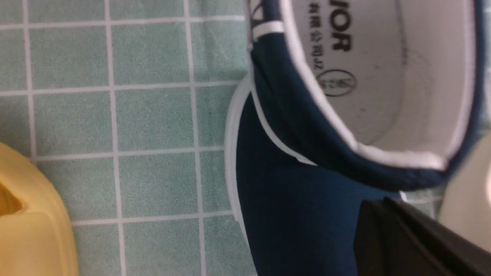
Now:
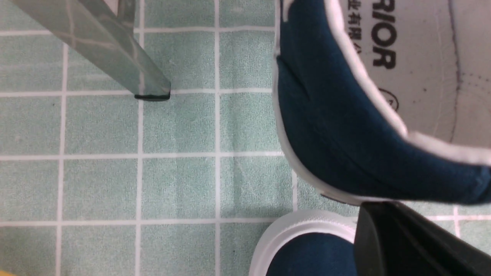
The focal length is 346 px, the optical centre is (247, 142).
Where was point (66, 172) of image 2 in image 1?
[32, 41]
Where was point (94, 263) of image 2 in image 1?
[70, 130]
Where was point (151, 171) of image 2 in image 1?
[121, 37]
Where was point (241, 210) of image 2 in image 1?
[215, 74]
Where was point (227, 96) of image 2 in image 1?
out of view
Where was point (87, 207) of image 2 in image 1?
[57, 76]
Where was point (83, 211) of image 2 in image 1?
[53, 80]
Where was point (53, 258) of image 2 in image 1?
[26, 127]
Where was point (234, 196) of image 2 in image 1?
[207, 60]
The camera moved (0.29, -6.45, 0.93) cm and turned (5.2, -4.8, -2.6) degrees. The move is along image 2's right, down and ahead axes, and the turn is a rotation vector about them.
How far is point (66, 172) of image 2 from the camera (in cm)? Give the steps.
Same point in image 1: (32, 41)
Lens distortion: small
Without the rotation = (32, 41) rotated by (-5.2, 4.8, 2.6) degrees = (78, 70)
Disparity in y = 70 - 172 = -102 px
Pixels from centre = 70 - 142 = -72 px
Depth = (focal length * move down - pixels from centre * move ahead) / disparity = (346 * (-6.45) - (-72) * 0.93) / (-102) = (-2231.7 - (-66.96)) / (-102) = -2164.74 / (-102) = 21.2 cm
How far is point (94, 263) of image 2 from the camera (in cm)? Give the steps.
Same point in image 1: (70, 130)
Lens distortion: small
Without the rotation = (70, 130) rotated by (-5.2, 4.8, 2.6) degrees = (105, 154)
Disparity in y = 154 - 263 = -109 px
Pixels from centre = 154 - 142 = 12 px
Depth = (focal length * move down - pixels from centre * move ahead) / disparity = (346 * (-6.45) - 12 * 0.93) / (-109) = (-2231.7 - 11.16) / (-109) = -2242.86 / (-109) = 20.6 cm
